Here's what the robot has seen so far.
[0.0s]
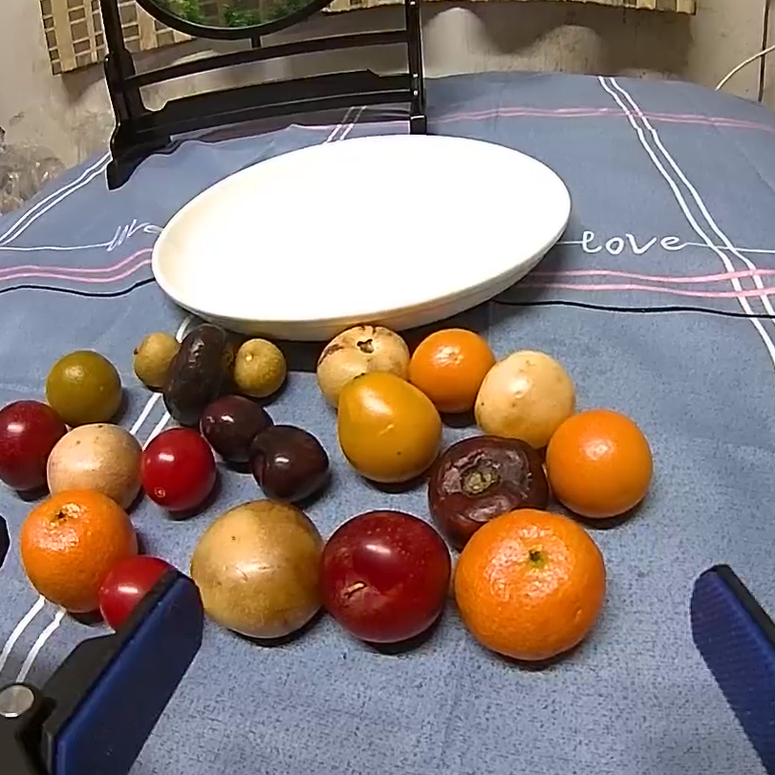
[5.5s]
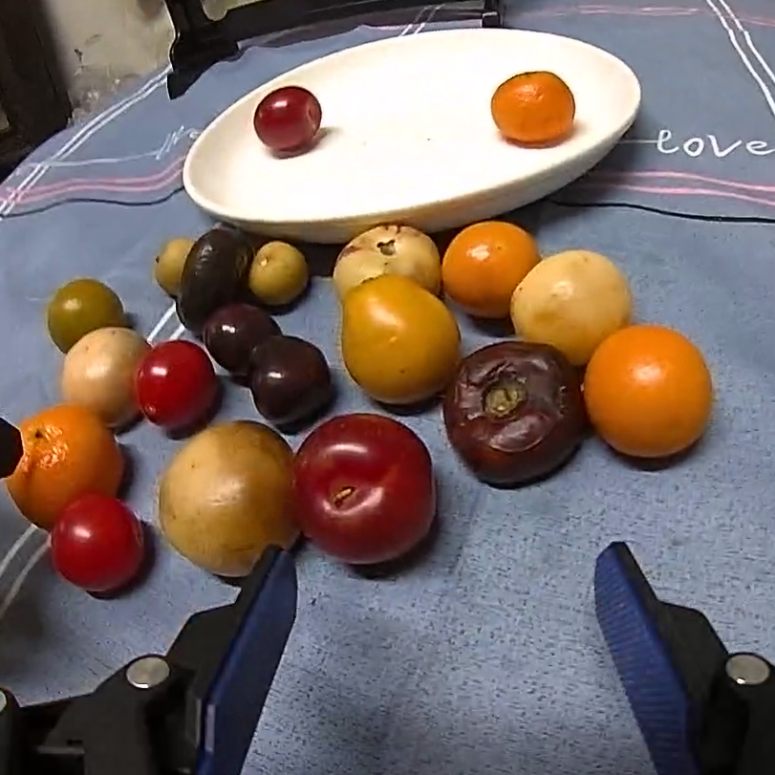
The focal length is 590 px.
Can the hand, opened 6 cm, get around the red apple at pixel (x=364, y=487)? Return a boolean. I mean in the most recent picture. true
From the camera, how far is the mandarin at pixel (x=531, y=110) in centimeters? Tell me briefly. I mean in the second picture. Somewhere near 26.8 cm.
